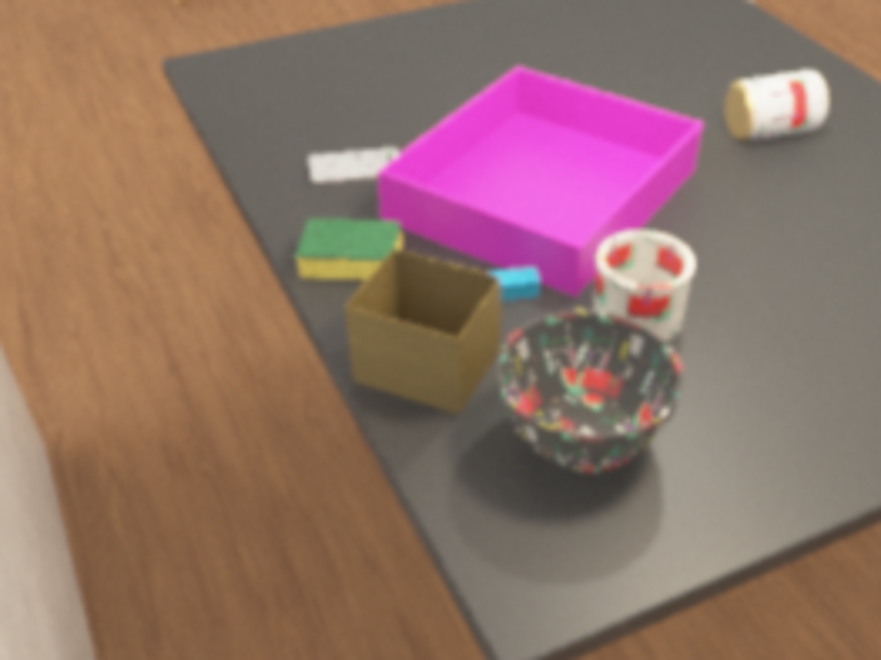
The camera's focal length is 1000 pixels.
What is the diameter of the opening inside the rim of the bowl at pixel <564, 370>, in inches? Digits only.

6.1

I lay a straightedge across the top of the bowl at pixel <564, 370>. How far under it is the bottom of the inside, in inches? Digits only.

3.0

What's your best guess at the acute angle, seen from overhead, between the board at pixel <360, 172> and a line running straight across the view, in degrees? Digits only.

9

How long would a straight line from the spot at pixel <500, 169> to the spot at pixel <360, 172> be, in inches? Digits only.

6.9

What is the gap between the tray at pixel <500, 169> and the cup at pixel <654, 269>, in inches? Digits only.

0.9

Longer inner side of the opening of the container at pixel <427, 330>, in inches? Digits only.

4.4

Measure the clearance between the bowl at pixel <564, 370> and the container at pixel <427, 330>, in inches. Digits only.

1.3

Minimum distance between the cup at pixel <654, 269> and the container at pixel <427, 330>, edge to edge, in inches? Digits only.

4.3

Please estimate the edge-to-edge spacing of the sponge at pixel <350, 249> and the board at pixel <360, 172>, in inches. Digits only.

4.4

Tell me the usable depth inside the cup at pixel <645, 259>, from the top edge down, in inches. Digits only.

2.8

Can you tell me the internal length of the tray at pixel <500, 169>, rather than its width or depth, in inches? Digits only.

11.6

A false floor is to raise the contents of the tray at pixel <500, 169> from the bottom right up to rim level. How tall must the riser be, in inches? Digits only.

2.4

